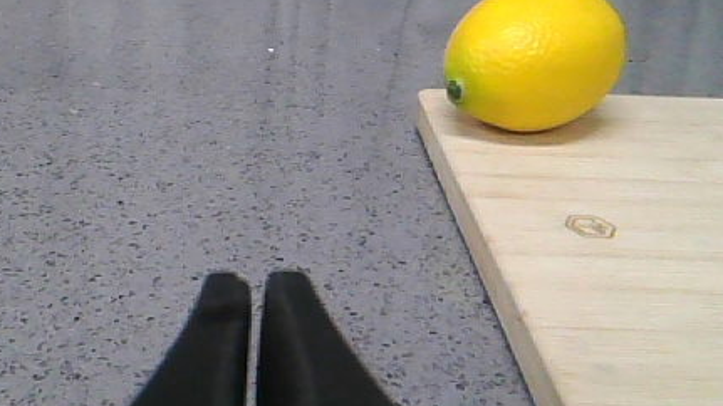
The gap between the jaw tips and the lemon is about 263mm.
